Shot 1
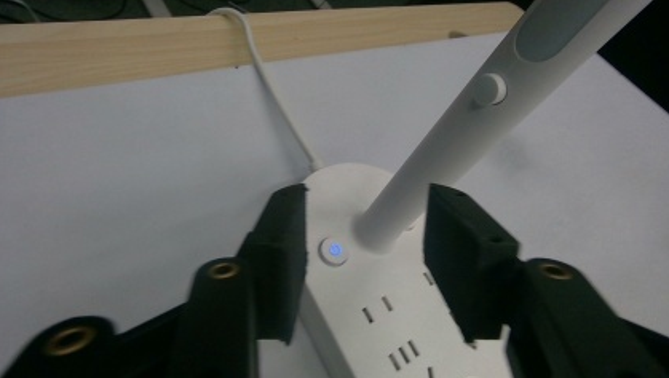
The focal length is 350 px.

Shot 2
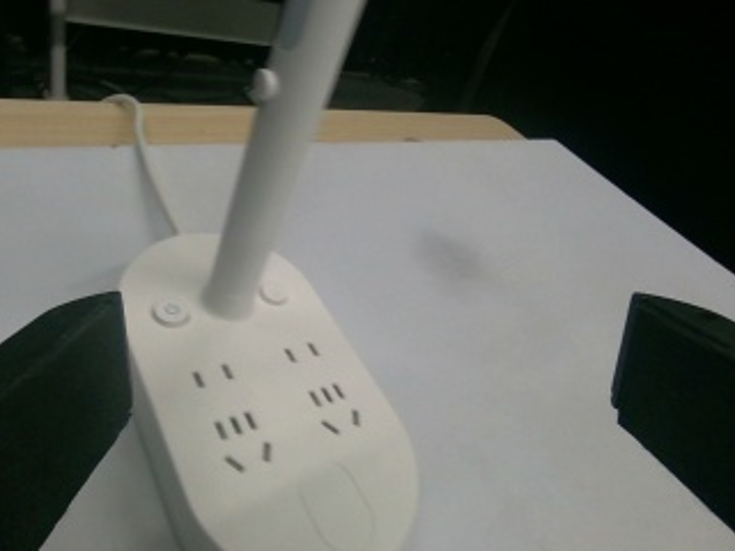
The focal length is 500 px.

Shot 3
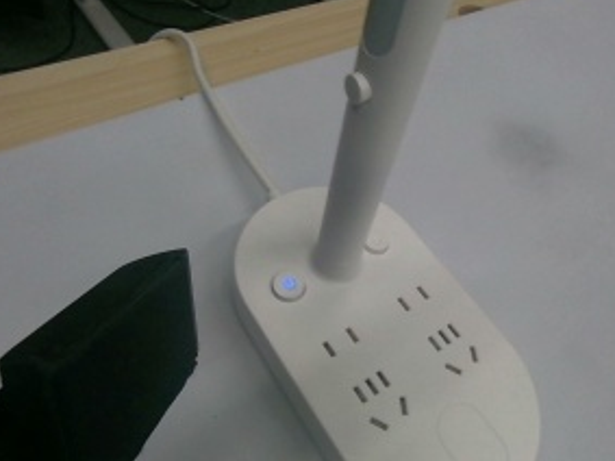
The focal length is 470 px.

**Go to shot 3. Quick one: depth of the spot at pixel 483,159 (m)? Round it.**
0.34 m from the camera.

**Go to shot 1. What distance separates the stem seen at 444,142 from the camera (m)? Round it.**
The depth is 0.13 m.

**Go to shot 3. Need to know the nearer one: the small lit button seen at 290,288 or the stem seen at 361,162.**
The closer one is the stem.

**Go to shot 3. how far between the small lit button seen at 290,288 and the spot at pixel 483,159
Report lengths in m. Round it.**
~0.19 m

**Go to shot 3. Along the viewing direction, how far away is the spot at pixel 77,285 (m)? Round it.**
The depth is 0.26 m.

